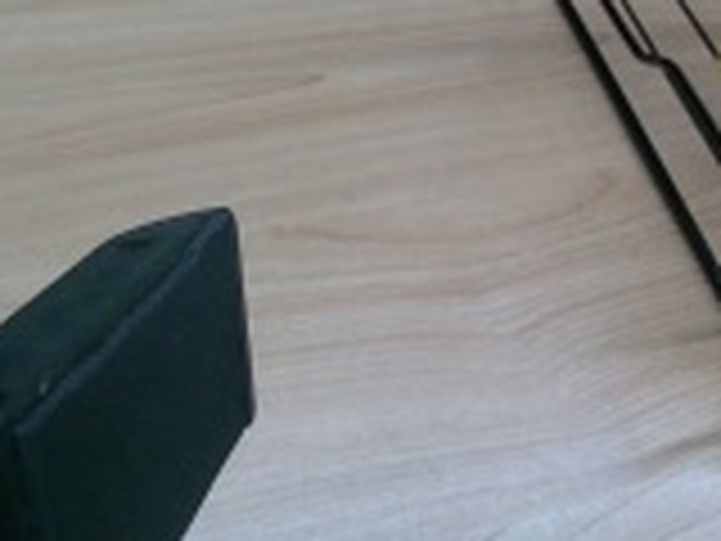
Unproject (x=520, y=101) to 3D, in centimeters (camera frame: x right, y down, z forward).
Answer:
(5.0, -5.3, 30.3)

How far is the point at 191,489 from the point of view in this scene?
3.48 inches

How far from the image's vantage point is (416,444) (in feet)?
0.767

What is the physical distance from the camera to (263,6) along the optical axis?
326 mm

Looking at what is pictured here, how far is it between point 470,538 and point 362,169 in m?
0.112

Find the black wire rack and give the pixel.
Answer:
(682, 123)

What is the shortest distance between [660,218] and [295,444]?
12.1 cm

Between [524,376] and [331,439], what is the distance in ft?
0.162

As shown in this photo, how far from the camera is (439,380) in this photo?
0.244 m

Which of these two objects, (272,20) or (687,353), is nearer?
(687,353)

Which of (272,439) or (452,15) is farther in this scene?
(452,15)

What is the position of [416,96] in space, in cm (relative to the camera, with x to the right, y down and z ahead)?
(1.8, -5.4, 30.3)

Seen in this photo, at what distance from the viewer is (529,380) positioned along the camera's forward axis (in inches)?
9.58

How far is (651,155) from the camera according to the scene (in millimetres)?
286

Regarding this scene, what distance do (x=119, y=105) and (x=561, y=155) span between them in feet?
0.423

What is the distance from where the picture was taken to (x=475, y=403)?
0.239 meters

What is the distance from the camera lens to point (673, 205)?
27.5cm

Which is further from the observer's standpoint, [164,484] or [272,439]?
[272,439]
